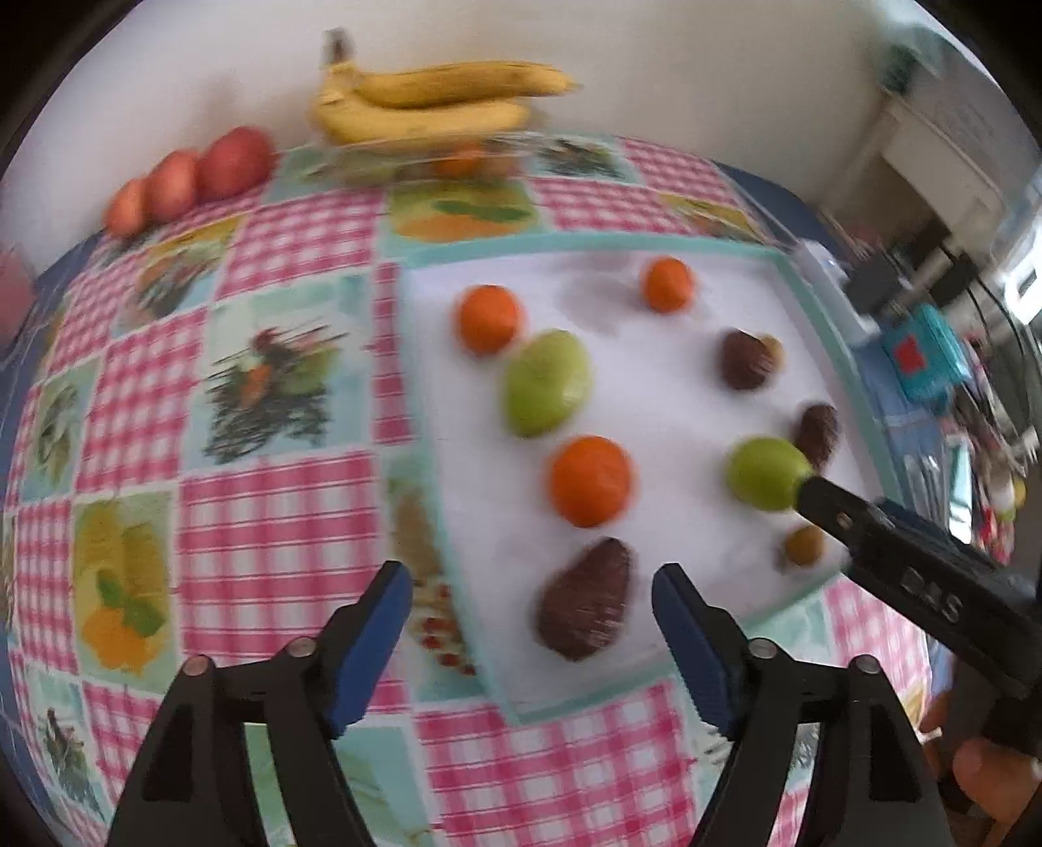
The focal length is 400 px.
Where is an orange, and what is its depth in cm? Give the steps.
Pixel: (591, 474)
Edge pixels: (551, 500), (629, 461)
Size in pixels = sqrt((629 - 551)^2 + (500 - 461)^2) = 87 px
Actual size ≈ 3.6 cm
Depth = focal length * actual size / size in pixels = 400 * 3.6 / 87 = 16.6 cm
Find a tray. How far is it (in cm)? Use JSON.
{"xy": [660, 395], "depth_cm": 21.0}
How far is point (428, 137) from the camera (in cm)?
20.9
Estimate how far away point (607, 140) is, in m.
0.33
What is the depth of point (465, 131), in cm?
21.7
